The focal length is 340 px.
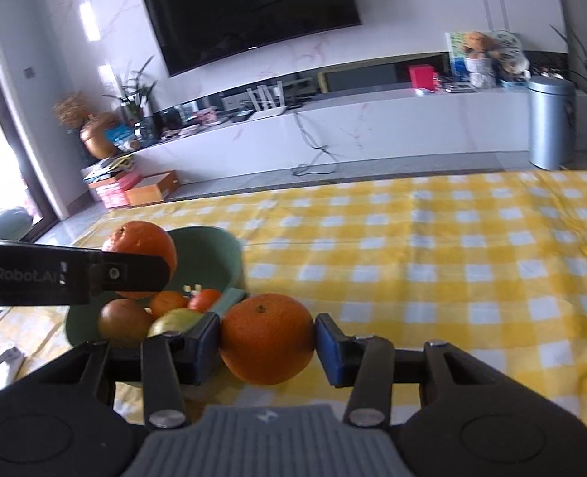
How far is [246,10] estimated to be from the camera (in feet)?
5.045

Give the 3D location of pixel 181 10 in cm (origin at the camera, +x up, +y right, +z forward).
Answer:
(135.0, -63.3, 159.4)

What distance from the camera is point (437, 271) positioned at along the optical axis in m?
0.337

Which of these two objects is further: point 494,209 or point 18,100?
point 18,100

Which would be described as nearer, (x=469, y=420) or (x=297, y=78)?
(x=469, y=420)

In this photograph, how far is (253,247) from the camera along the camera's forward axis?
46.9cm

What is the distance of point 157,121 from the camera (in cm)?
219.5

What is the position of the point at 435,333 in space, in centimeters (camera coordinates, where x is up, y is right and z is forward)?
(-8.3, 12.6, 27.3)

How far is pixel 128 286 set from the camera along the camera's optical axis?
0.147m

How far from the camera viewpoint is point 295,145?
1.770 metres

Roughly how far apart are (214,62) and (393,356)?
2145mm

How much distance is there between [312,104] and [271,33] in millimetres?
464

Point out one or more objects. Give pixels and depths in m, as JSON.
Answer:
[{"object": "brown round fruit", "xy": [124, 320], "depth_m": 0.302}]

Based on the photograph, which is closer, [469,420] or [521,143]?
[469,420]

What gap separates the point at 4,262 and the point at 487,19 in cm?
201.6

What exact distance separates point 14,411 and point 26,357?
1.550 feet

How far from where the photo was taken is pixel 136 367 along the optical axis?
0.278 feet

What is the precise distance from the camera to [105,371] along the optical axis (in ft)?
0.237
